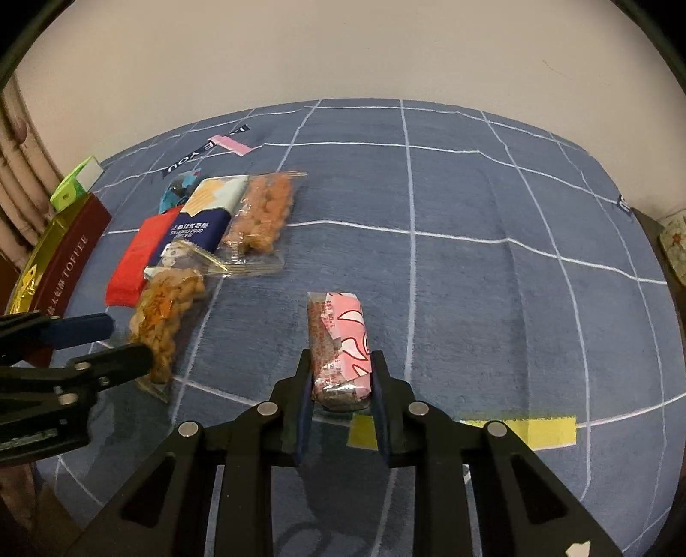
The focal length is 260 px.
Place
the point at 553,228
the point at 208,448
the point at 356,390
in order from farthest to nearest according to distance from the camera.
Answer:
the point at 553,228 → the point at 356,390 → the point at 208,448

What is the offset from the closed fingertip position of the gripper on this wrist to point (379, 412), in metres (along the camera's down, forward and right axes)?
(0.005, -0.045, 0.012)

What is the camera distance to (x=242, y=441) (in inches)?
2.45

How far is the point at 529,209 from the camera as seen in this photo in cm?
18.2

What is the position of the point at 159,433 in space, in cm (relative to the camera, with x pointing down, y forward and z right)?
(8.7, 11.5, -11.1)

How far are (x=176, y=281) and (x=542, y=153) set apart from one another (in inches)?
16.13

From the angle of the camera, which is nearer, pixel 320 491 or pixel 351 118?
pixel 320 491

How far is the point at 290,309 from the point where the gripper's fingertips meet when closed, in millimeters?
47

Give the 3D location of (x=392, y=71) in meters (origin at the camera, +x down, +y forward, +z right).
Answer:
(-0.324, 0.284, 0.076)

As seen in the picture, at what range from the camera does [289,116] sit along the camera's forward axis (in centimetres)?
31.1

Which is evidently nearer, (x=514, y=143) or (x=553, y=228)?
(x=553, y=228)

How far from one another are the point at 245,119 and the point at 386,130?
0.769 ft

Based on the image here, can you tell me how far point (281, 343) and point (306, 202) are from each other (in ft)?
0.383

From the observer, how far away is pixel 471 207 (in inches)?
7.31

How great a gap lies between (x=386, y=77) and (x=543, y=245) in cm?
32.5

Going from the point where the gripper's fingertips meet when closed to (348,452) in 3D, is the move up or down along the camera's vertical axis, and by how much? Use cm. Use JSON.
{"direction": "down", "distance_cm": 4.0}

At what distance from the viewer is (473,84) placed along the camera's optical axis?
0.266 m

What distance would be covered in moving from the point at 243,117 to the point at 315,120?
150 millimetres

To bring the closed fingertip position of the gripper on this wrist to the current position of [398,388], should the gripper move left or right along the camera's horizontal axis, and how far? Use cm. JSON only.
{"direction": "right", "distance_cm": 1.9}

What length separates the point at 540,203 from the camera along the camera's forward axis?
0.186 metres

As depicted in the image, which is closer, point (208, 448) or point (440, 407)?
point (208, 448)

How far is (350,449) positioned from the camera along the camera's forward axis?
11.0cm

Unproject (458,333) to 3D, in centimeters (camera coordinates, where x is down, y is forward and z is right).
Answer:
(2.4, 13.5, 6.5)

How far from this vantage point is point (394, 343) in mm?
136

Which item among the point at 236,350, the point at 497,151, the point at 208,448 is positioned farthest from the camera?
the point at 497,151

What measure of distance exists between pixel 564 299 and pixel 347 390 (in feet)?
0.531

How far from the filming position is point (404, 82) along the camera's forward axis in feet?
0.969
